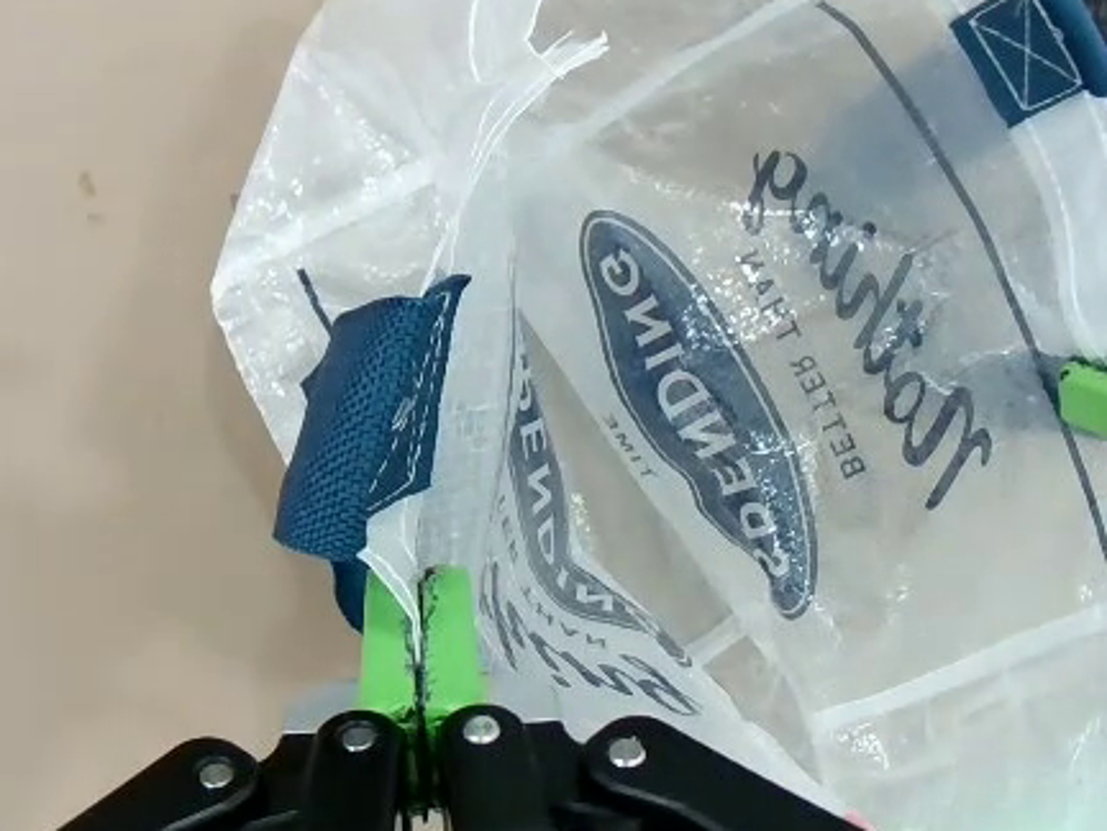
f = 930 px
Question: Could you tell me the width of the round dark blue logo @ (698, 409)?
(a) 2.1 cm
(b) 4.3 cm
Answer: (b)

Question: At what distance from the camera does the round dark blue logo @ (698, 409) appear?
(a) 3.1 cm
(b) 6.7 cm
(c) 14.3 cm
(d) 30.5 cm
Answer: (d)

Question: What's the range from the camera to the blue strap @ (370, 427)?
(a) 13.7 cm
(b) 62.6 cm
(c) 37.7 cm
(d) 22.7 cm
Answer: (a)

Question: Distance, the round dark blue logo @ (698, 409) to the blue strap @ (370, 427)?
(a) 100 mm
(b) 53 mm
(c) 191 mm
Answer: (c)

